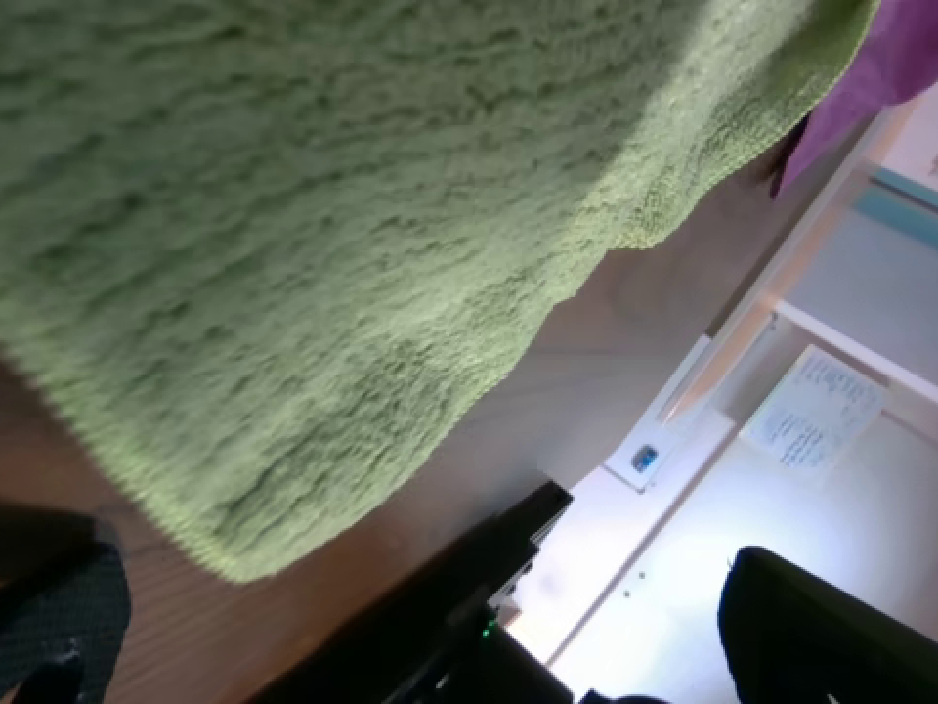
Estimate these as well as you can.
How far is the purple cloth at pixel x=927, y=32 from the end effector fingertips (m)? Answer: 0.429 m
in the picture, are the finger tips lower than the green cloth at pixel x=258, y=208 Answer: Yes
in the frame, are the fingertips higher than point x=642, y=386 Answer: No
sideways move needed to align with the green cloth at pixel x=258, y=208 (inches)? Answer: Left by 0.7 in
